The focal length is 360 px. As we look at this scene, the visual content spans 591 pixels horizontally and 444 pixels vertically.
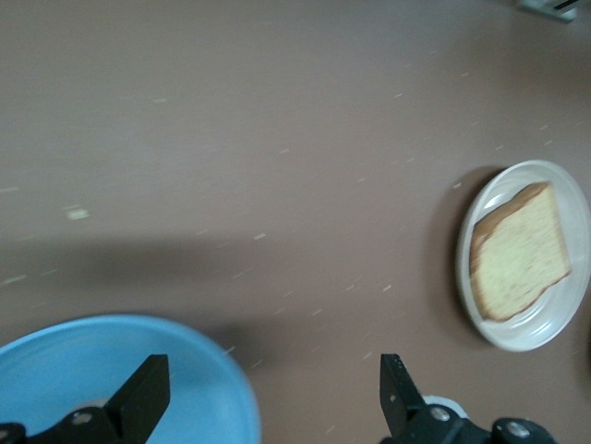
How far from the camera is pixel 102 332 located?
0.23 meters

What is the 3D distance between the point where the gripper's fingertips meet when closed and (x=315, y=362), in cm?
15.6

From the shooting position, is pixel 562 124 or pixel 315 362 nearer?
pixel 315 362

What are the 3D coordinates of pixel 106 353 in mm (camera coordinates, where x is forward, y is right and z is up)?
(233, -126, -84)

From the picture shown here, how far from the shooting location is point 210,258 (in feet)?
0.88

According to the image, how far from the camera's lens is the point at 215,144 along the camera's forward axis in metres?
0.27

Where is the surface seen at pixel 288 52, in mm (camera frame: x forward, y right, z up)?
(285, -8, 139)

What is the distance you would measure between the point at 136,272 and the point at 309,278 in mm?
134

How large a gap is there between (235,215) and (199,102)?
3.41 inches

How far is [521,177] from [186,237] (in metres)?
0.34

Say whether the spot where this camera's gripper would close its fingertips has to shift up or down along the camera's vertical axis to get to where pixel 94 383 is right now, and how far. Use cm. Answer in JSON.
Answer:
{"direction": "down", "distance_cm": 4.1}

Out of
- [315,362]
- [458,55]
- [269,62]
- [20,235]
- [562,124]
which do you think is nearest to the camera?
[20,235]

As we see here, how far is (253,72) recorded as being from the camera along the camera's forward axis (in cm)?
27.5

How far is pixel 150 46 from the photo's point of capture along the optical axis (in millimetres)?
246

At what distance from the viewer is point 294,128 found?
290mm

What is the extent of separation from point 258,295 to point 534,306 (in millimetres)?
319

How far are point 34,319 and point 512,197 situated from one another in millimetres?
437

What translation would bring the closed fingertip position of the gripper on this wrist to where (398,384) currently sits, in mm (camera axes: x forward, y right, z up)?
(-42, 45, 8)

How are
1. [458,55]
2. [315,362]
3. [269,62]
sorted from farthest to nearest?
[458,55]
[315,362]
[269,62]

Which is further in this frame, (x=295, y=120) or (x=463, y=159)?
(x=463, y=159)

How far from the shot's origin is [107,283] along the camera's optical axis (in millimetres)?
243

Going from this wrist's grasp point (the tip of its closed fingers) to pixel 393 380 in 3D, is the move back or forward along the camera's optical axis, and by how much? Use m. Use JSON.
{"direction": "back", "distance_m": 0.038}

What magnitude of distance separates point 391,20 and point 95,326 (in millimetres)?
339

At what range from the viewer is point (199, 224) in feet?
0.87

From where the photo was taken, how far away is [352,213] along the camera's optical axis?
315 mm

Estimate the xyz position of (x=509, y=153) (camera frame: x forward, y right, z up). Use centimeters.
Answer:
(38.6, 22.9, 7.9)

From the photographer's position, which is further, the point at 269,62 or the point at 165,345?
the point at 269,62
